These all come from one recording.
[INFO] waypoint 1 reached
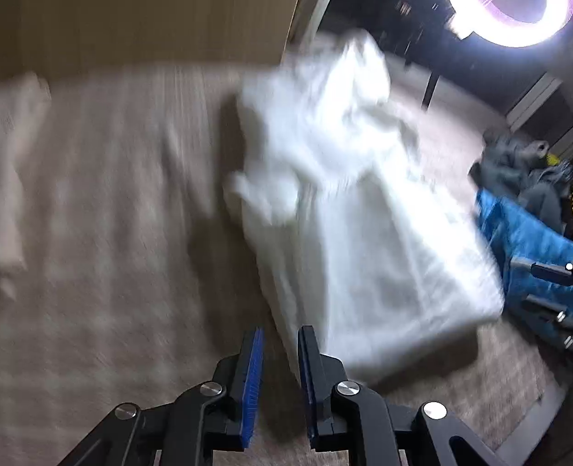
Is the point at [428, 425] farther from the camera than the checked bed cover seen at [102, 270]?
No
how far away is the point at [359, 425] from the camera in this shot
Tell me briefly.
Roughly 5.8 cm.
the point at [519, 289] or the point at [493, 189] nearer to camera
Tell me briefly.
The point at [519, 289] is nearer the lens.
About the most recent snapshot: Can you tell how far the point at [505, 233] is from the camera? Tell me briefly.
30.4 cm, roughly.
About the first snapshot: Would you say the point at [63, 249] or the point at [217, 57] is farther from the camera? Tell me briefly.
Probably the point at [217, 57].
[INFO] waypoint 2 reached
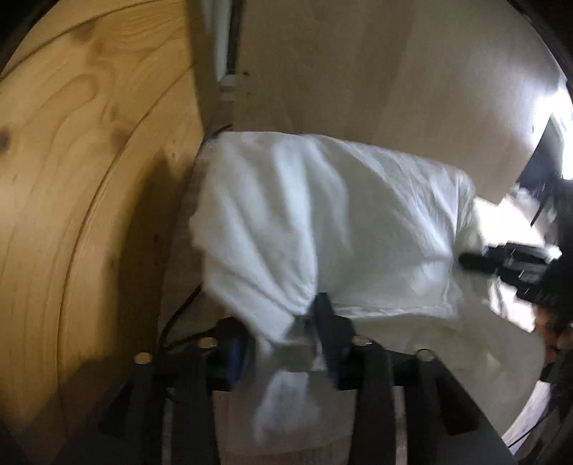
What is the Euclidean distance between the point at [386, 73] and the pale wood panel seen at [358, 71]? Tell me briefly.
About 3.7 cm, straight-line.
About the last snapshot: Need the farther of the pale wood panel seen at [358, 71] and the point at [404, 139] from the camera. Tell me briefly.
The point at [404, 139] is further.
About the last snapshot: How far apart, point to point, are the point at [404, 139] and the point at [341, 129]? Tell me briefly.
About 10.3 cm apart.
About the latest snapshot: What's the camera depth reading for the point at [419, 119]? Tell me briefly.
Depth: 24.5 cm.
